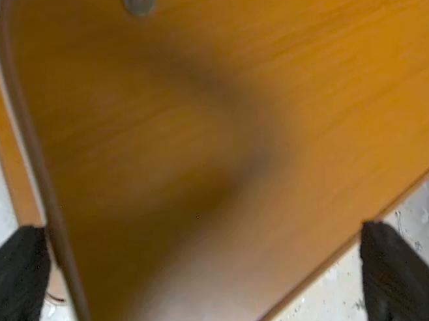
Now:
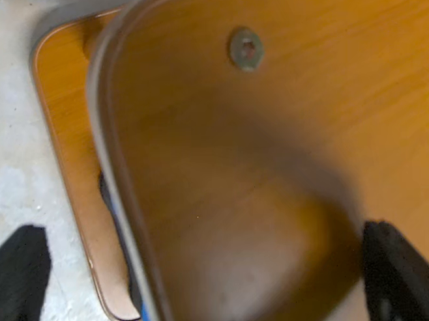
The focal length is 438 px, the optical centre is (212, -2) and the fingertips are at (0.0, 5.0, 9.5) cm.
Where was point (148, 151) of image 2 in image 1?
[45, 79]
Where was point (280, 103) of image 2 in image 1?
[171, 47]
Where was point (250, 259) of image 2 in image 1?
[143, 176]
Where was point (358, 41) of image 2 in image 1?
out of view
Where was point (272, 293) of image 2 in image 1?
[166, 206]
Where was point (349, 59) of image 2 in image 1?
[238, 13]
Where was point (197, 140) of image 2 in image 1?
[89, 74]
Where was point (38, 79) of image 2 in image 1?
out of view
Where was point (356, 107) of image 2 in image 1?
[245, 55]
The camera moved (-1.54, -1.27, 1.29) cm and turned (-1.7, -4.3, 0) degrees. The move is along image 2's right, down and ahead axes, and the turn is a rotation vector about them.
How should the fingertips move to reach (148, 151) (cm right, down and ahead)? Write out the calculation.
Same point in image 1: (45, 79)
Lens distortion: small
With the camera's turn undone = (45, 79) rotated by (1.7, 4.3, 0) degrees = (82, 64)
Shift in y = 64 - 151 = -87 px
Pixels from centre = 64 - (-2) = 66 px
Depth = (focal length * move down - pixels from centre * move ahead) / shift = (438 * (-1.27) - 66 * 1.29) / (-87) = (-556.26 - 85.14) / (-87) = -641.4 / (-87) = 7.4 cm
Right of the camera ~ -1.1 cm
Down from the camera ~ 2.4 cm
From the fingertips = (right, down, depth) - fingertips = (-1.1, 2.4, 7.4) - (0.0, 5.0, 9.5) = (-1.1, -2.6, -2.1) cm
Between the fingers? no
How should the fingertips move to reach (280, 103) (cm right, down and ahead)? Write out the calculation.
Same point in image 1: (171, 47)
Lens distortion: small
With the camera's turn undone = (171, 47) rotated by (1.7, 4.3, 0) degrees = (204, 34)
Shift in x = 204 - 280 = -76 px
Pixels from centre = 204 - 212 = -8 px
Depth = (focal length * move right - pixels from centre * move ahead) / shift = (438 * (-1.54) - (-8) * 1.29) / (-76) = (-674.52 - (-10.32)) / (-76) = -664.2 / (-76) = 8.7 cm
Right of the camera = (x - centre x) * depth / focal length = (280 - 212) * 8.7 / 438 = 1.4 cm
Down from the camera = (y - centre y) * depth / focal length = (103 - (-2)) * 8.7 / 438 = 2.1 cm
From the fingertips = (right, down, depth) - fingertips = (1.4, 2.1, 8.7) - (0.0, 5.0, 9.5) = (1.4, -2.9, -0.8) cm
Between the fingers? no
